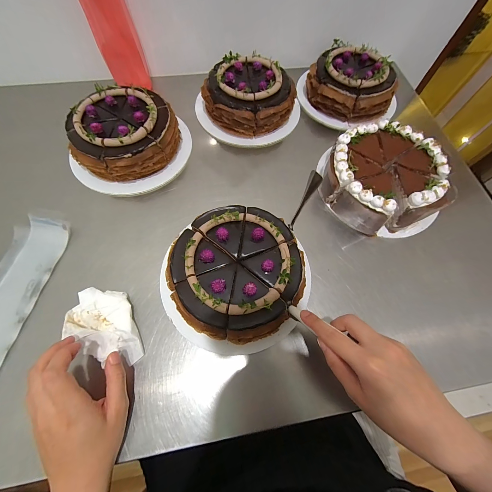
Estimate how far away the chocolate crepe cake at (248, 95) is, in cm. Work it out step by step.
Endpoints: (200, 93), (296, 93)
Physical size ≈ 18.6 cm
Size in pixels = 296 - 200 = 96 px
Focal length ≈ 230 px
Depth = focal length × physical size / size in pixels = 230 × 18.6 / 96 = 44.6 cm
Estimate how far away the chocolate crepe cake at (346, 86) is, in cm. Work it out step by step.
Endpoints: (305, 80), (396, 80)
Physical size ≈ 18.8 cm
Size in pixels = 396 - 305 = 91 px
Depth = focal length × physical size / size in pixels = 230 × 18.8 / 91 = 47.5 cm
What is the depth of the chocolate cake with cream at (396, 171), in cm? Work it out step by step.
Endpoints: (319, 190), (456, 190)
Physical size ≈ 22.4 cm
Size in pixels = 456 - 319 = 137 px
Depth = focal length × physical size / size in pixels = 230 × 22.4 / 137 = 37.6 cm
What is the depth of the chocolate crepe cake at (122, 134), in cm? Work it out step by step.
Endpoints: (66, 134), (181, 134)
Physical size ≈ 19.7 cm
Size in pixels = 181 - 66 = 115 px
Depth = focal length × physical size / size in pixels = 230 × 19.7 / 115 = 39.4 cm
